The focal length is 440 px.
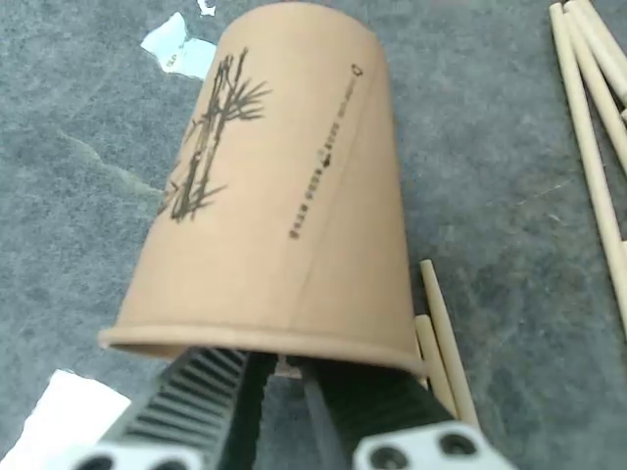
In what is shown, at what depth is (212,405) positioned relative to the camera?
85 mm

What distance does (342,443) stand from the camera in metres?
0.077

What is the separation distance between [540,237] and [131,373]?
0.166m

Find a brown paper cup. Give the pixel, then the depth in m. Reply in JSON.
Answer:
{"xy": [283, 195], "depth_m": 0.091}

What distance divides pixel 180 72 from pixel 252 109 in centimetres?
10.8

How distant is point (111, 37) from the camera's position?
0.191m

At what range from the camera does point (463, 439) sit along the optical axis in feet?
0.246

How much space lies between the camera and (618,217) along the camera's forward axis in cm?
17.2

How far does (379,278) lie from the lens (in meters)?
0.091

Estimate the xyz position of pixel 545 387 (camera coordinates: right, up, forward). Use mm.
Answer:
(90, -58, 165)

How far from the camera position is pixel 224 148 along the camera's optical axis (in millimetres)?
99

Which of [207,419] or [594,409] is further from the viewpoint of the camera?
[594,409]

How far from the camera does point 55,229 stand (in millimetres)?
175

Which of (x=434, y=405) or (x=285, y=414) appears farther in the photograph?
(x=285, y=414)

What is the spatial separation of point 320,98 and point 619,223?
13.9cm

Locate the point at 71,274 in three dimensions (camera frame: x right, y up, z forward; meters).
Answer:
(-0.089, -0.017, 0.172)

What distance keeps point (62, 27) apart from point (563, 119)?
0.707ft
